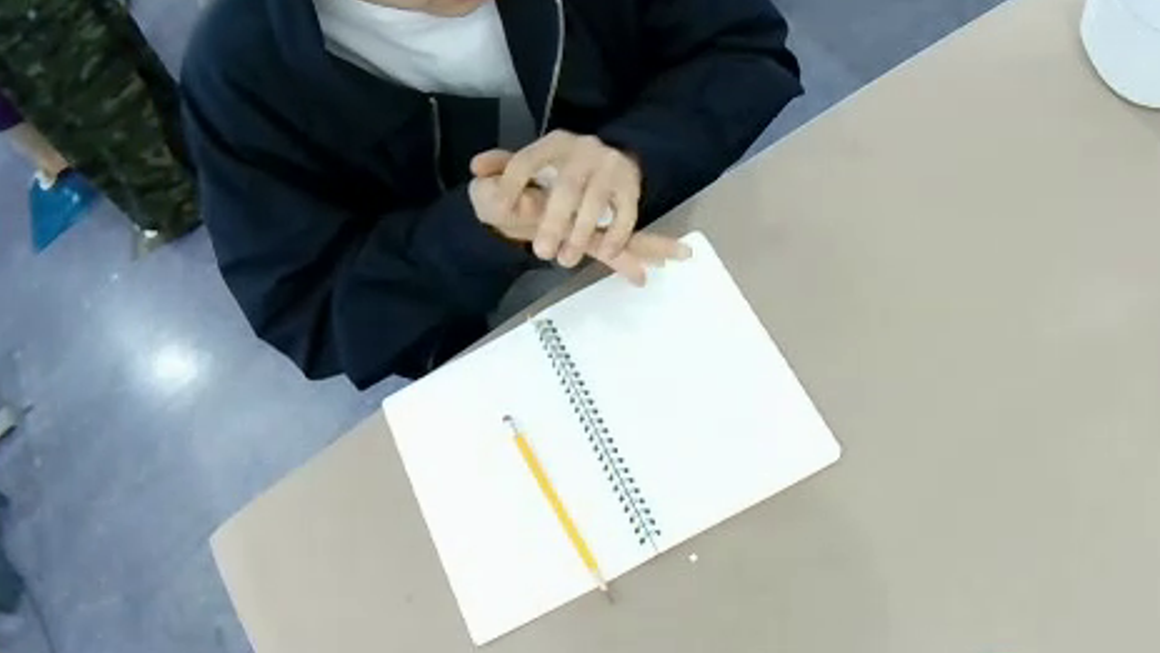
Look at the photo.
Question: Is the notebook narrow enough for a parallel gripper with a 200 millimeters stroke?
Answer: No

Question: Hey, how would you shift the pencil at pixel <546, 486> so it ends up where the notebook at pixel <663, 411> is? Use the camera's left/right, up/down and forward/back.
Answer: Right 83 millimeters; up 53 millimeters; forward 3 millimeters

